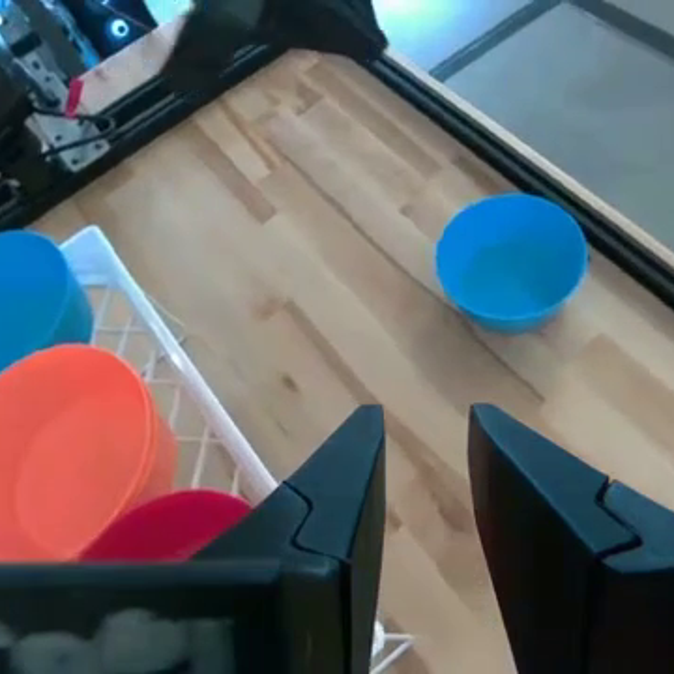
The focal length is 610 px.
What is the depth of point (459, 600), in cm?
41.8
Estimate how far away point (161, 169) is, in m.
0.678
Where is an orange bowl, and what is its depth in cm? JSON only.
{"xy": [60, 446], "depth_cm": 35.4}
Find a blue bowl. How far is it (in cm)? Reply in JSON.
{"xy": [510, 255], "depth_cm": 52.7}
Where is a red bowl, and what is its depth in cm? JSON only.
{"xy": [173, 525], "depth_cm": 29.4}
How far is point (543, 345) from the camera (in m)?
0.493
